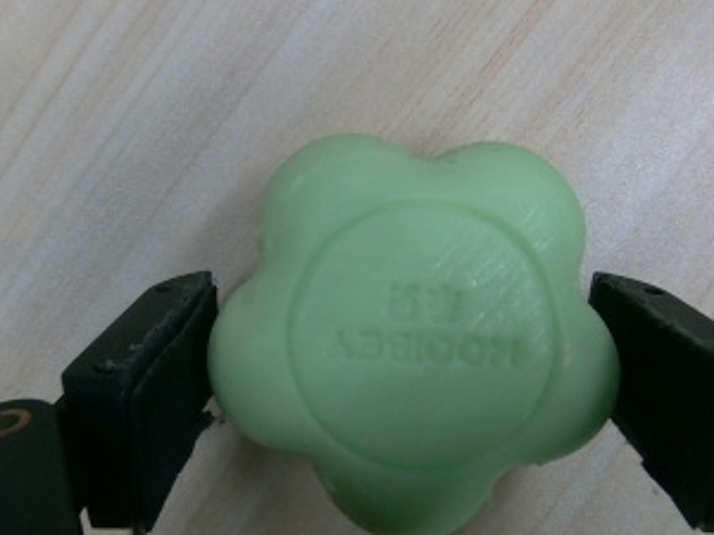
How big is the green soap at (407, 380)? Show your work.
Physical size ≈ 5.7 cm
Edge pixels: (354, 520), (498, 144)
Size in pixels = sqrt((498 - 354)^2 + (520 - 144)^2) = 403 px
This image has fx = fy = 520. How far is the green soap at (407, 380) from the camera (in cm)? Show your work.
Depth = focal length * physical size / size in pixels = 520 * 5.7 / 403 = 7.4 cm
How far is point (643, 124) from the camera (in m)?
0.108
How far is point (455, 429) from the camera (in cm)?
6.9
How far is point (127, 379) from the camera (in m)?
0.063
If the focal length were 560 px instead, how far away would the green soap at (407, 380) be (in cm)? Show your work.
Depth = focal length * physical size / size in pixels = 560 * 5.7 / 403 = 7.9 cm
